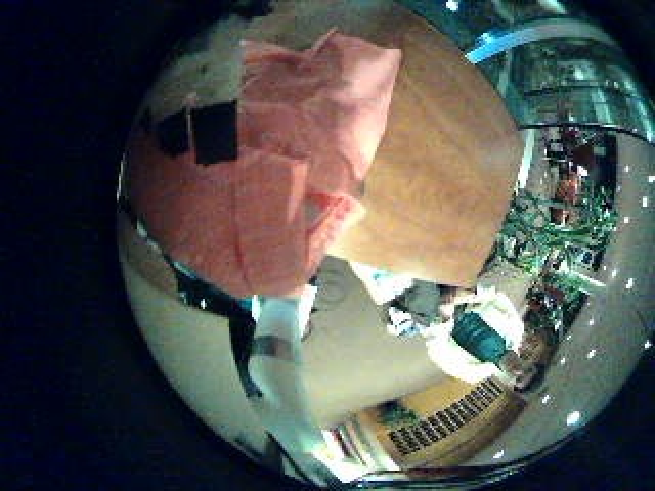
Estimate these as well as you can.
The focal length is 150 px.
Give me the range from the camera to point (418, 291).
approx. 65.3 centimeters
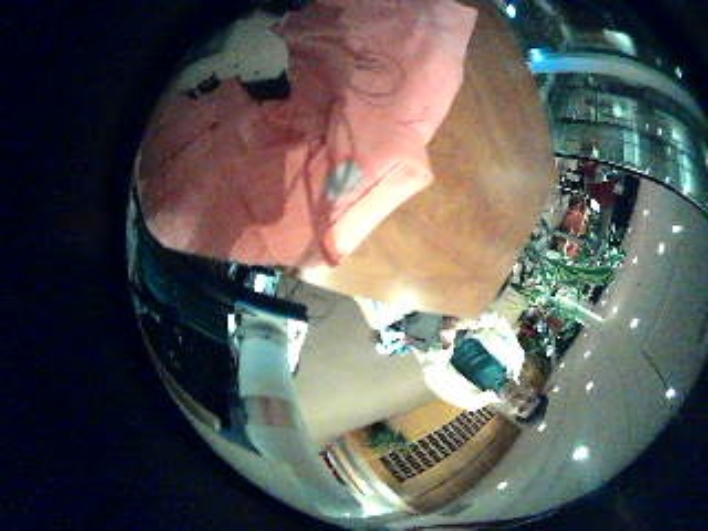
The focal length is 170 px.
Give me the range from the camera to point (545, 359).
approx. 450.2 centimeters
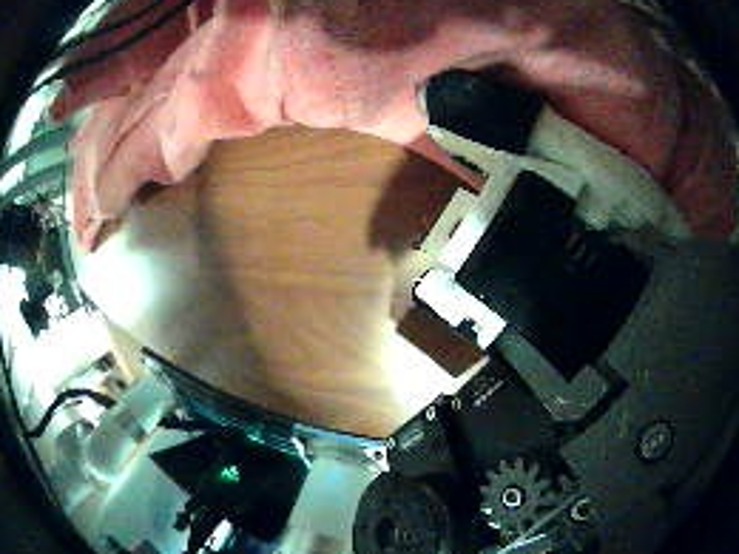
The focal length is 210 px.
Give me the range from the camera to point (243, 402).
approx. 27.1 centimeters
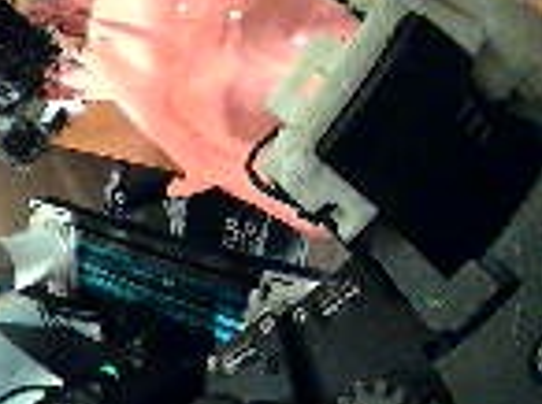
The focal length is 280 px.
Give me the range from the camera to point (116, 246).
approx. 41.9 centimeters
